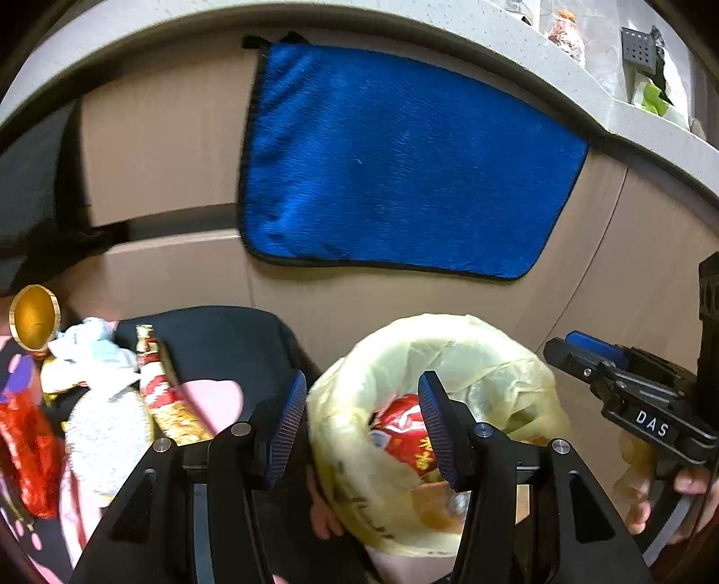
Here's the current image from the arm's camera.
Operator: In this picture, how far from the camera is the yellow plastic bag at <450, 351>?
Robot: 0.297 m
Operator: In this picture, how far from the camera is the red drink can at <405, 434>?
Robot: 0.275 m
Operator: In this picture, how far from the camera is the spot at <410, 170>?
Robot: 0.209 m
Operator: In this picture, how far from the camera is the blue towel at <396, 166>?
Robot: 0.204 m
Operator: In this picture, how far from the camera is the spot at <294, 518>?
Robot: 0.138 m
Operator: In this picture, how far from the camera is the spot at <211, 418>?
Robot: 0.180 m
